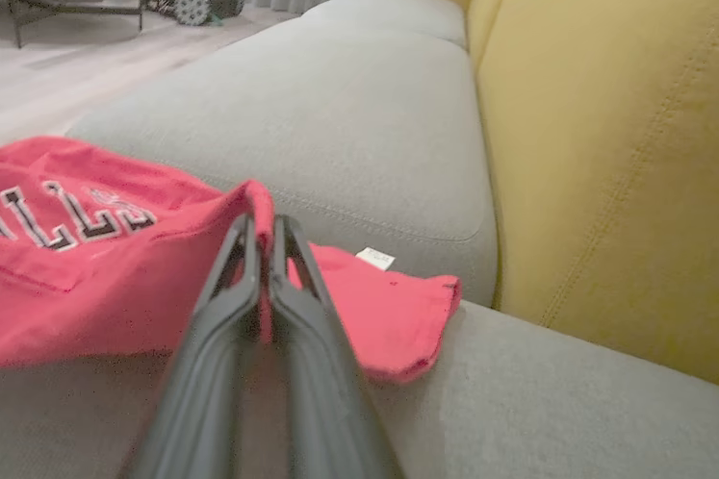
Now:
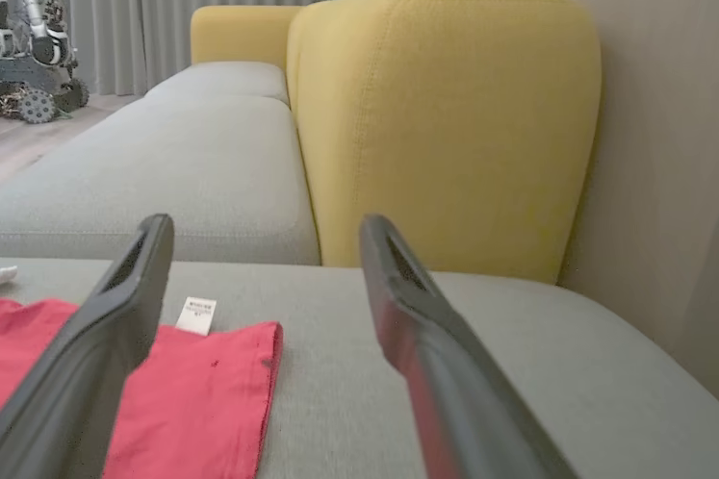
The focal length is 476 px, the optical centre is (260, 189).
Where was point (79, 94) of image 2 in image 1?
[234, 2]
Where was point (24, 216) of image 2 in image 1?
[146, 137]
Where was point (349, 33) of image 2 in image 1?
out of view
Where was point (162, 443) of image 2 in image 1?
out of view
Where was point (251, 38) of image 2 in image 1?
out of view
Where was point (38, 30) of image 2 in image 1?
out of view
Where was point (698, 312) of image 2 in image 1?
out of view
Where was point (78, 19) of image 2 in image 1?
out of view
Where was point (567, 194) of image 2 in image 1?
out of view
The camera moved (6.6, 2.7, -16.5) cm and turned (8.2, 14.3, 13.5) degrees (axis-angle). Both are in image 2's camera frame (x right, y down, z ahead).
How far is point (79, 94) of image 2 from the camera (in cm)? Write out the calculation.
In image 1: (234, 2)
Lens distortion: small
Corrected for the turn = (234, 2) rotated by (-8.2, -14.3, -13.5) degrees = (79, 94)
Shift in x = 79 - 79 = 0 px, too small to triangulate
Estimated depth ~ 318.5 cm
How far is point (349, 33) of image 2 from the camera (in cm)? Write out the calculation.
In image 1: out of view, so can't triangulate
Estimated depth ~ 63.7 cm
